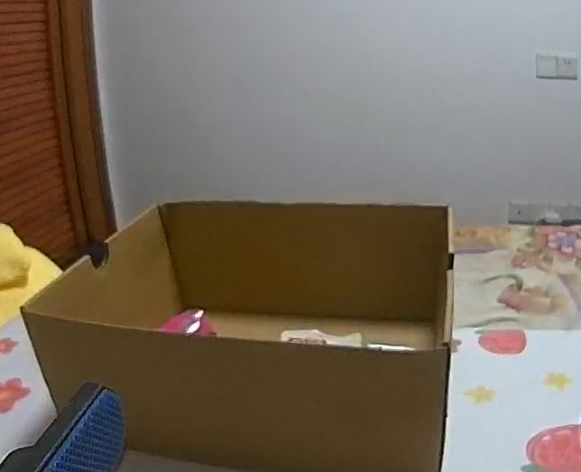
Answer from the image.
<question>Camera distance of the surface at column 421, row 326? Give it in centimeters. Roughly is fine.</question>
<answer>The surface at column 421, row 326 sits about 53 cm away.</answer>
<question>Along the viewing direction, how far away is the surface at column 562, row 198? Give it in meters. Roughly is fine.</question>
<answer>I'd estimate 2.04 m.</answer>
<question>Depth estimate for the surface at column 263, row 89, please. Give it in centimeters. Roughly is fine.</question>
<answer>Somewhere near 220 cm.</answer>
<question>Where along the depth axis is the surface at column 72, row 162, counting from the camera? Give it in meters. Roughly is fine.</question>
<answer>Approximately 1.40 m.</answer>
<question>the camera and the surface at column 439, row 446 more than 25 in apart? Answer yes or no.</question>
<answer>No</answer>
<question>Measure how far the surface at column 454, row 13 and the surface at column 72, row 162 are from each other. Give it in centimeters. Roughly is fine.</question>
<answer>About 144 cm.</answer>
